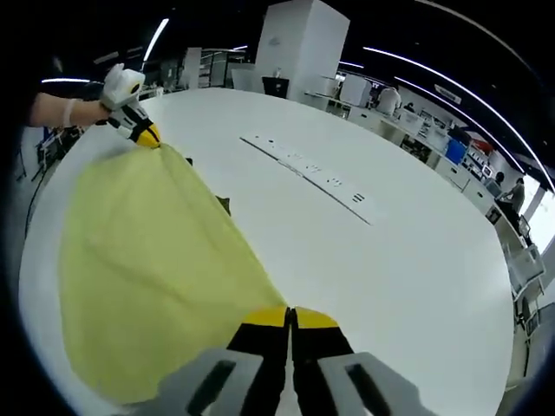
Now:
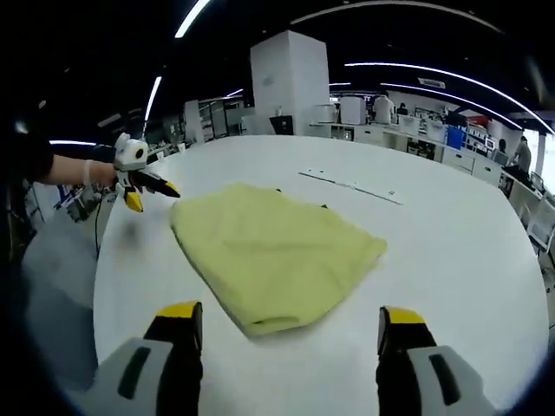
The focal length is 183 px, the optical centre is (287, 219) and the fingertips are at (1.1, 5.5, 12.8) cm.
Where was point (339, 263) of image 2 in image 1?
[197, 335]
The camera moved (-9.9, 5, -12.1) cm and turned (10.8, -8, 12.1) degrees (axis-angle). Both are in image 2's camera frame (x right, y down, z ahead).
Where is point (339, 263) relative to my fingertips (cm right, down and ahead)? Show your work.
Match in image 1: (197, 335)
Lens distortion: too large to triangulate
Depth by eye ≈ 20.1 cm
Right of the camera ≈ 6.0 cm
Down from the camera ≈ 5.1 cm
From the fingertips = (right, down, depth) − fingertips = (6.0, 5.1, 20.1) − (1.1, 5.5, 12.8) = (4.9, -0.4, 7.3) cm
Between the fingers? no
